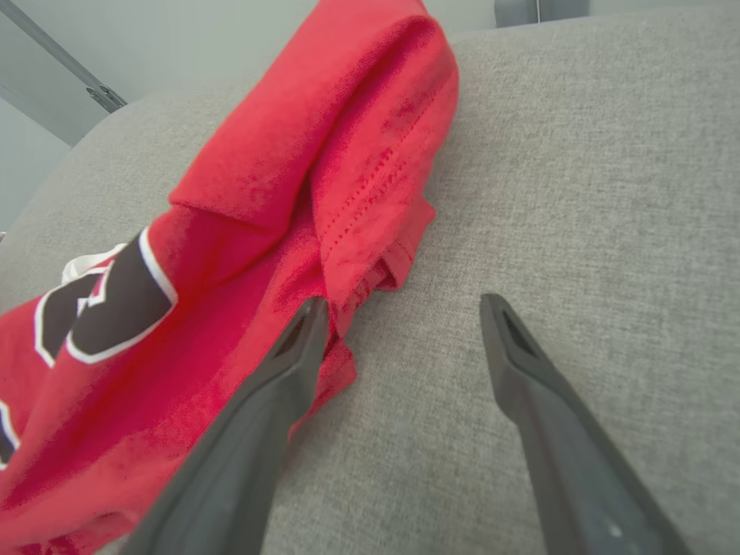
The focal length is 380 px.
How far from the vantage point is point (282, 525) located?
11.6 cm

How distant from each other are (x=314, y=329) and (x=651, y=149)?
0.422 ft

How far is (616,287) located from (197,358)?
0.132m

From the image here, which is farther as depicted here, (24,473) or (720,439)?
(24,473)

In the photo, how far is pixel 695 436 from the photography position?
3.29 inches

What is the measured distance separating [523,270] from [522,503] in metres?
0.067

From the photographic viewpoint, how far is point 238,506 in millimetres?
59

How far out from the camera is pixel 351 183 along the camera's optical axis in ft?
0.367

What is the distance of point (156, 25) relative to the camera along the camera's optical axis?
2.337 feet

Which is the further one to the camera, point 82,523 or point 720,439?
point 82,523

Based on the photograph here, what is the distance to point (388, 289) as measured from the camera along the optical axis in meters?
0.138

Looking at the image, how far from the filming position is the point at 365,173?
11.2cm

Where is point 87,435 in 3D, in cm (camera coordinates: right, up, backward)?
(-9.0, -5.0, -12.3)

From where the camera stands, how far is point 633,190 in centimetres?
12.0

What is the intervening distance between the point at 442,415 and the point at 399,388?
1.6 centimetres

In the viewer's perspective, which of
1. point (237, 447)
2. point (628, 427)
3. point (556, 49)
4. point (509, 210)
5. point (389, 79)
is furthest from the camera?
point (556, 49)

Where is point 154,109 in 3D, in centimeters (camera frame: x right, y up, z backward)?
(-19.8, 15.6, -35.5)

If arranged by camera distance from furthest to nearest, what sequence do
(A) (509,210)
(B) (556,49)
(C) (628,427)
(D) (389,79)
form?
(B) (556,49), (A) (509,210), (D) (389,79), (C) (628,427)

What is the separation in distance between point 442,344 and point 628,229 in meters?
0.068

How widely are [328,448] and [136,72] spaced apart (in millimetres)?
1046

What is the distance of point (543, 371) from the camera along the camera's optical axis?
7.8 centimetres

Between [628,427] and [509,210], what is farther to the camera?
[509,210]

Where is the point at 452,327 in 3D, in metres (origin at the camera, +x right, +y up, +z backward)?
(0.027, -0.016, -0.122)
